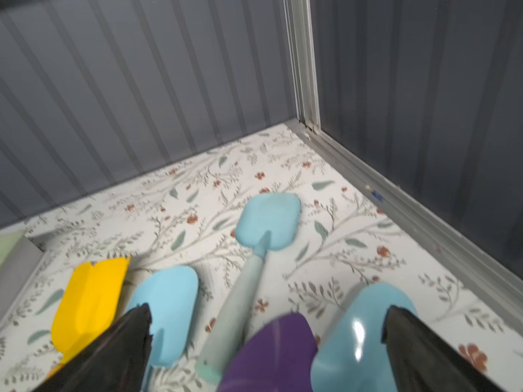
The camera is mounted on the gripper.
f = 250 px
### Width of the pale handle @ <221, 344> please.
0.9 in.

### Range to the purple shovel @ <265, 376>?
6.8 in.

